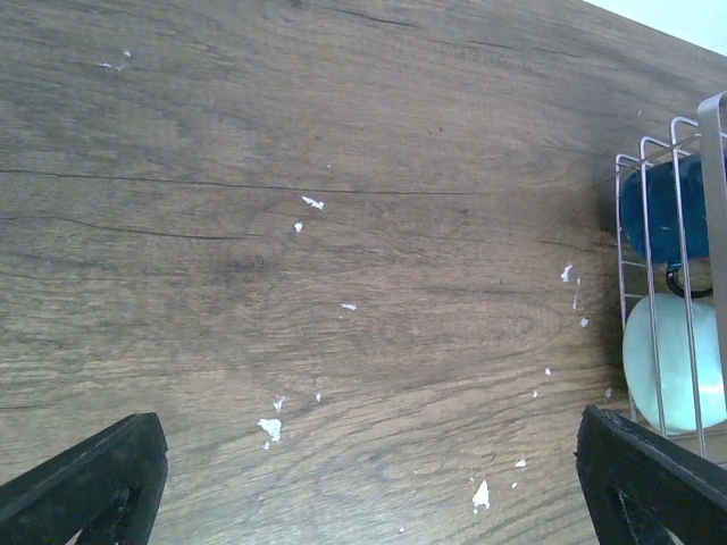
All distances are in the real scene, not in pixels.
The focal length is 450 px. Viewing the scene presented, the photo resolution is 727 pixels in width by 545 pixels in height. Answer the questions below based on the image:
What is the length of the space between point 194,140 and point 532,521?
355 millimetres

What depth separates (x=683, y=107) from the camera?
20.41 inches

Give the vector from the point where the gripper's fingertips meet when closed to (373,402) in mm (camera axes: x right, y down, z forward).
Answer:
(3, 47, 192)

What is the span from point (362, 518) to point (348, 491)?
2.0cm

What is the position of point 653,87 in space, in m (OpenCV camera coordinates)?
(0.322, -0.213, 0.496)

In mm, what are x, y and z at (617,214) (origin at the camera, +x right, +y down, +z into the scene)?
(223, -56, 394)

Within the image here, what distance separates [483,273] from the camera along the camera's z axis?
0.344 meters

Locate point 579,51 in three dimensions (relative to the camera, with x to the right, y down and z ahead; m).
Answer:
(0.213, -0.227, 0.444)

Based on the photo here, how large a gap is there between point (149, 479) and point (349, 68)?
29.7 cm

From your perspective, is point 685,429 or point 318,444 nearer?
point 318,444

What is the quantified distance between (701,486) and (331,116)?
0.289 metres

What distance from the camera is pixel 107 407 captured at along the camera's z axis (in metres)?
0.221

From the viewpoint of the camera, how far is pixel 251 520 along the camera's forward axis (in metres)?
0.244

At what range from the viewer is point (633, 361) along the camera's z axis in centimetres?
35.5

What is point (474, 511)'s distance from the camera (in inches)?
12.21

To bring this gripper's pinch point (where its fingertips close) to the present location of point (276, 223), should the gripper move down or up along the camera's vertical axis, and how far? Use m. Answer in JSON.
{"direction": "up", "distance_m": 0.068}

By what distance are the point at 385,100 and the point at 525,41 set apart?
0.587 ft

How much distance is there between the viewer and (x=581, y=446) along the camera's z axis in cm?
9.4

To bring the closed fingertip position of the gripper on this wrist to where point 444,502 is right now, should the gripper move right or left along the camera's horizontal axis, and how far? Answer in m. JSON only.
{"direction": "right", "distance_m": 0.051}

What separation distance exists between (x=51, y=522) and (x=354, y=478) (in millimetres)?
233

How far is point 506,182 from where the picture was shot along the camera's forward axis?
369 mm

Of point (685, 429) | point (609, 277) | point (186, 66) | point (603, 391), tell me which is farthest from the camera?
point (609, 277)

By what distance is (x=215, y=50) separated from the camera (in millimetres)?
273

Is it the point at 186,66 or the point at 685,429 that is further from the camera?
the point at 685,429

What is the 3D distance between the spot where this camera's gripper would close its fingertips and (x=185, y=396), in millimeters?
176

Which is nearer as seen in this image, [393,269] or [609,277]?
[393,269]

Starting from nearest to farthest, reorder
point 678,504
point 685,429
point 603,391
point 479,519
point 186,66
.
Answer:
point 678,504 < point 186,66 < point 479,519 < point 685,429 < point 603,391
